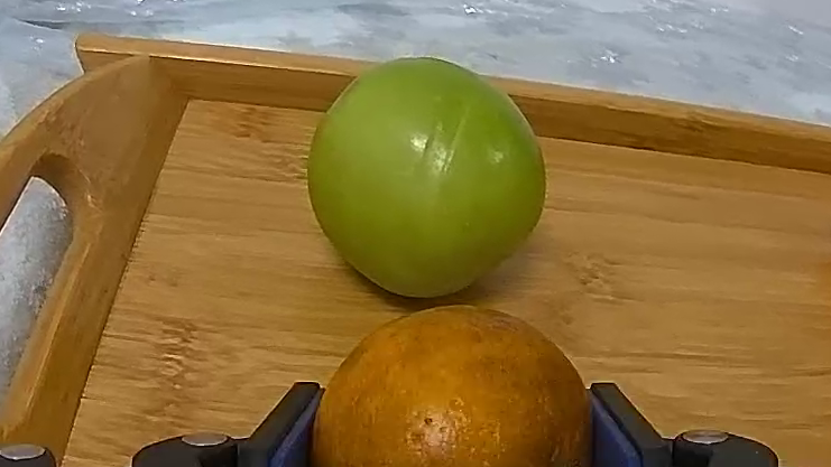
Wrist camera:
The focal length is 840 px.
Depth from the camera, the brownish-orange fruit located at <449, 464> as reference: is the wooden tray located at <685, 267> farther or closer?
farther
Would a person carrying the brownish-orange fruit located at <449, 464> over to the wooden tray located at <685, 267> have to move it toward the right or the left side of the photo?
right
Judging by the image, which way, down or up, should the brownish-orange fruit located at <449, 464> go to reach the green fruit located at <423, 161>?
up
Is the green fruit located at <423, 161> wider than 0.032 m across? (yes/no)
yes
